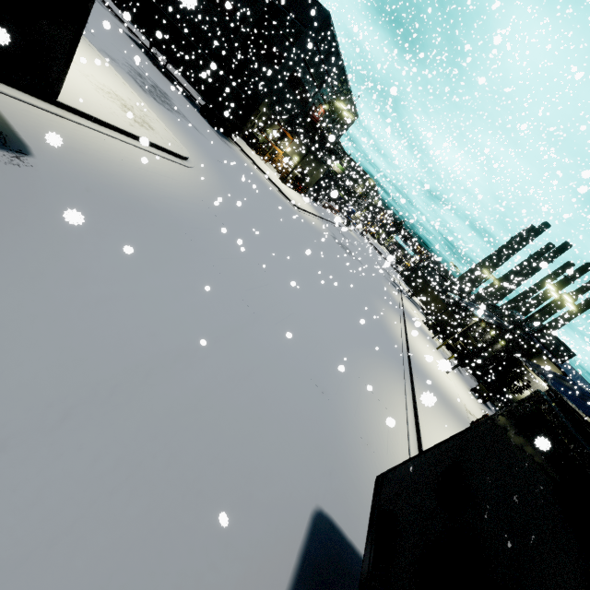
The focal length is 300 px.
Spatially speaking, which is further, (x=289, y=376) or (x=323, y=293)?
(x=323, y=293)

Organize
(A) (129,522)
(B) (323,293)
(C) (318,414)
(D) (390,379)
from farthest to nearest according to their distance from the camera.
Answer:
(B) (323,293) > (D) (390,379) > (C) (318,414) > (A) (129,522)

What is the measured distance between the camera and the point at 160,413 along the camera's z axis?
451cm

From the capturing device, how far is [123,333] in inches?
198

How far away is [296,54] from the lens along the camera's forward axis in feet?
102

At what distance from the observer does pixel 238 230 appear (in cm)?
1276

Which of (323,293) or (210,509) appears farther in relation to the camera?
(323,293)

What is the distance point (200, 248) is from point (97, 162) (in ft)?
11.7

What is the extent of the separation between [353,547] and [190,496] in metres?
3.41

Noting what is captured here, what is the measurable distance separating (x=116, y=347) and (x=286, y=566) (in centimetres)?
416

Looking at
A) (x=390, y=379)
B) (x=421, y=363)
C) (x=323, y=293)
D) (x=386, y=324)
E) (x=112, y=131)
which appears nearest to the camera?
(x=112, y=131)

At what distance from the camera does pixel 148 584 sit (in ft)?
10.2

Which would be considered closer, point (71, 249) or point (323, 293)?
point (71, 249)

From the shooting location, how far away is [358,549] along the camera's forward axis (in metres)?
5.42

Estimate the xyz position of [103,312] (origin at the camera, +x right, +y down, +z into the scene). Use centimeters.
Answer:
(-325, 31, 501)

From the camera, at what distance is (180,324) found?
6172 millimetres

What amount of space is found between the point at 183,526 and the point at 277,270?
1004 cm

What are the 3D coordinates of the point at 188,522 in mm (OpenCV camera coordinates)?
(-1358, 2898, 3762)

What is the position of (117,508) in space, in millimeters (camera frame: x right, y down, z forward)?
(-2015, 2423, 3350)

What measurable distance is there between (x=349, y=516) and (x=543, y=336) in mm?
45110

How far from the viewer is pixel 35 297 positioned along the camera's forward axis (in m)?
4.36

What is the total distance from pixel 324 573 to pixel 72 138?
1152cm

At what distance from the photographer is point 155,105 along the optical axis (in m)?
17.5
